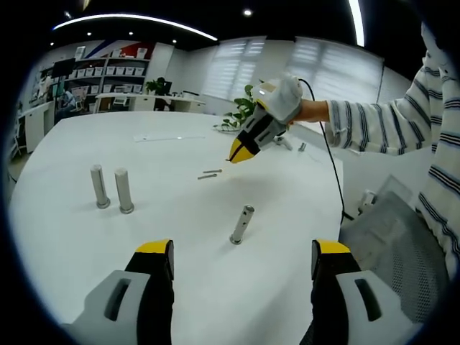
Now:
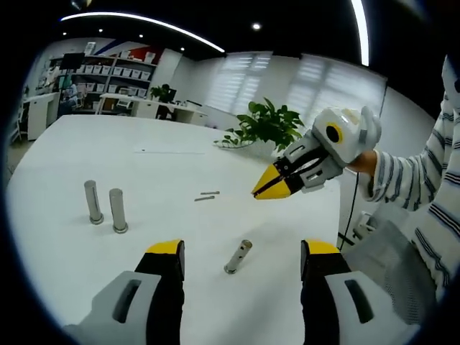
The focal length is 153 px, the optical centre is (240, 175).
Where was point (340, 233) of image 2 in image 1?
[343, 211]
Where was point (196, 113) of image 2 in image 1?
[194, 103]
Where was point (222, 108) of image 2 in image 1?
[219, 95]
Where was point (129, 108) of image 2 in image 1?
[126, 105]
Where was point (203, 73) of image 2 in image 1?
[196, 63]
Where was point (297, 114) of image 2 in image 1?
hidden
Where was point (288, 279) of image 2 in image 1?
[294, 250]
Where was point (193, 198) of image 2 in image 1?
[196, 177]
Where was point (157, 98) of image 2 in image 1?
[153, 91]
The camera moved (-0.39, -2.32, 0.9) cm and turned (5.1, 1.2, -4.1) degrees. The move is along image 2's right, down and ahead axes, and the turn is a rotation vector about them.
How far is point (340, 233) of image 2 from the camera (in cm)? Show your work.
Match in image 1: (343, 211)
Lens distortion: too large to triangulate
Depth by eye ≈ 188.8 cm
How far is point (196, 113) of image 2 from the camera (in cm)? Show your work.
Match in image 1: (194, 103)
Lens distortion: too large to triangulate
Depth by eye ≈ 291.6 cm
